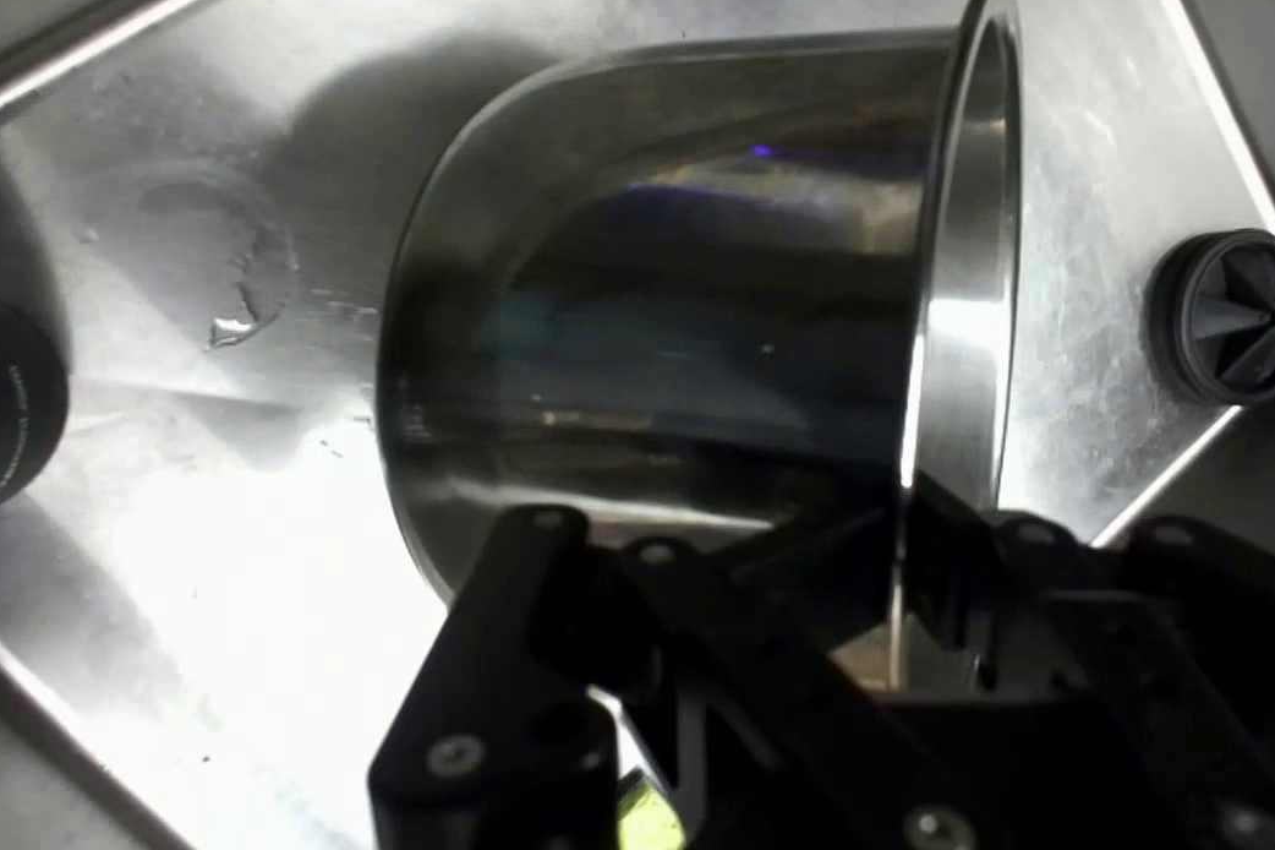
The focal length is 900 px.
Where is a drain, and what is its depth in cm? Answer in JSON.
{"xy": [1237, 317], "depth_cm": 41.6}
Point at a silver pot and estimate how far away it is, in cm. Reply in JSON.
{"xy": [679, 299], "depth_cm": 14.8}
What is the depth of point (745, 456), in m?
0.145
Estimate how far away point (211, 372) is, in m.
0.292
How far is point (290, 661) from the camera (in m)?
0.309
